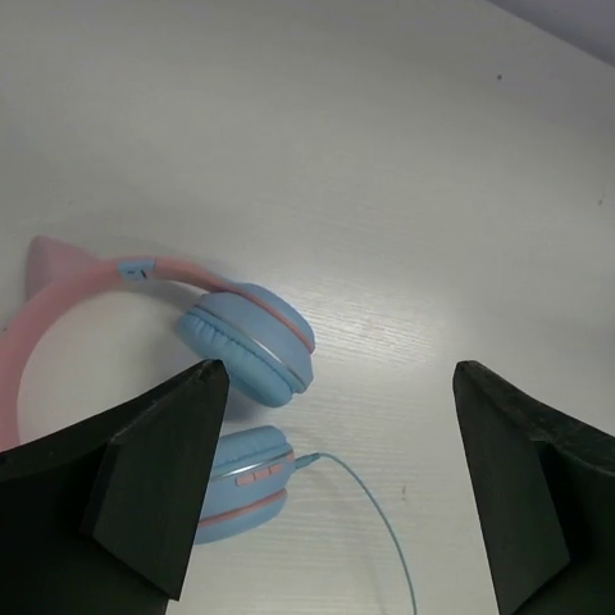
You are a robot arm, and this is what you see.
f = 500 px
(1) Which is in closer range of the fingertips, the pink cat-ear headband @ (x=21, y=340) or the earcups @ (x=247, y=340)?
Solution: the earcups
